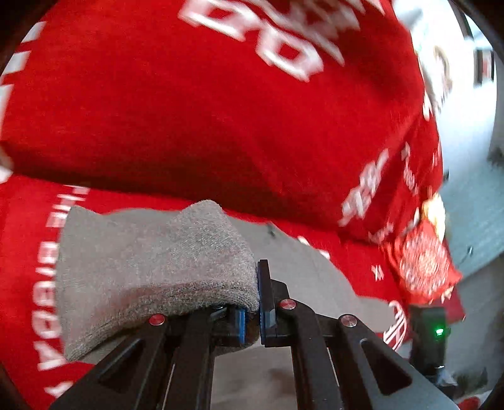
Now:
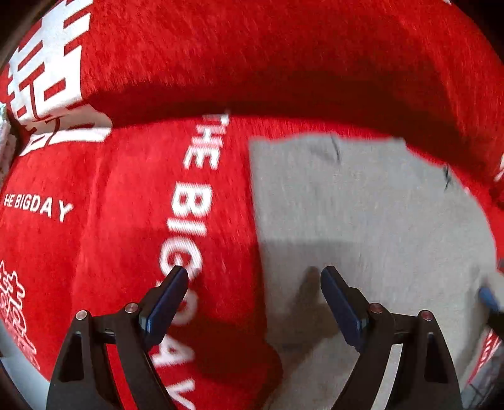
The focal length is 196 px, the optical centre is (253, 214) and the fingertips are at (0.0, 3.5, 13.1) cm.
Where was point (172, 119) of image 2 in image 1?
[46, 180]
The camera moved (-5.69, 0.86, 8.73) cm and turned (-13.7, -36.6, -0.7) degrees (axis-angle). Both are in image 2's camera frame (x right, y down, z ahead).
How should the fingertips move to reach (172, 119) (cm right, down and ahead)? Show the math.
Same point in image 1: (46, 180)
Lens distortion: too large to triangulate
Estimated depth: about 23.5 cm
Right of the camera: about -11.4 cm
Down from the camera: about -13.5 cm
Offset = (right, down, depth) - fingertips = (-11.4, -13.5, 23.5) - (0.0, 3.5, 13.1) = (-11.4, -17.0, 10.4) cm
Between the fingers? no
